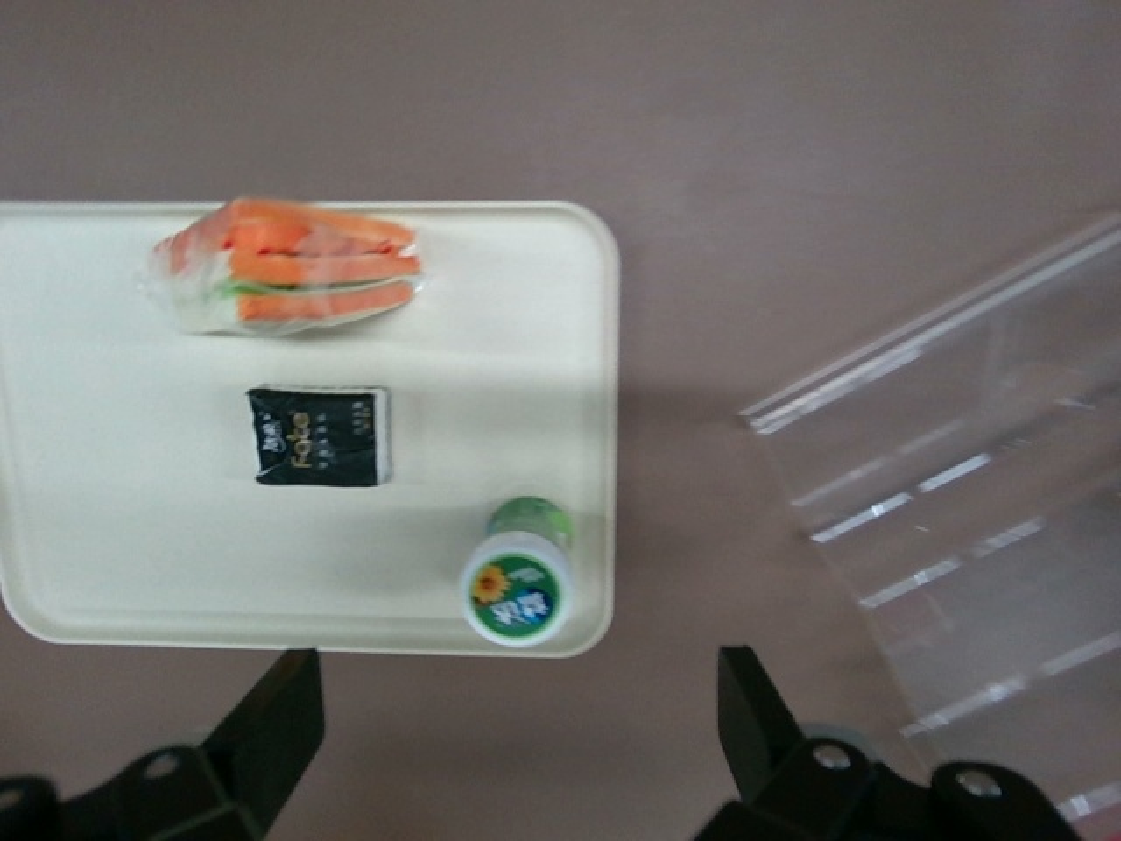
Operator: Suppose I flip the picture like a mirror. Where does the wrapped sandwich land relative to the green gum: left or right?
A: left
B: right
Robot: B
Operator: In Hebrew reading order, which of the small black packet at (319, 437) or the green gum would be read first?
A: the green gum
B: the small black packet
Robot: A
Operator: A puck slides from the cream tray at (105, 561) horizontally toward the left border of the image. Will it go over the image's central vertical line?
A: no
B: yes
Robot: A
Operator: Sharing only one half of the picture, right or left, which half would mostly show the wrapped sandwich?
A: right
B: left
Robot: B
